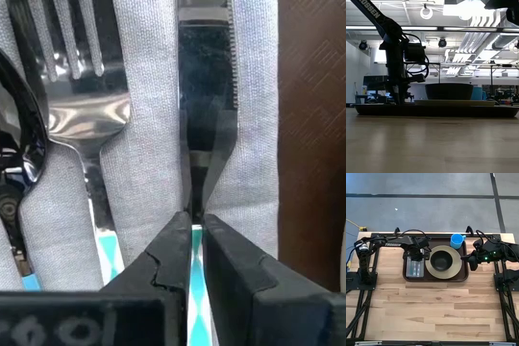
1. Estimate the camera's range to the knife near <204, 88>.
Depth: 0.092 m.
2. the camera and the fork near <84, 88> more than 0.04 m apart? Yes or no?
Yes
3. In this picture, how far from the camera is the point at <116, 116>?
0.092 m, roughly.
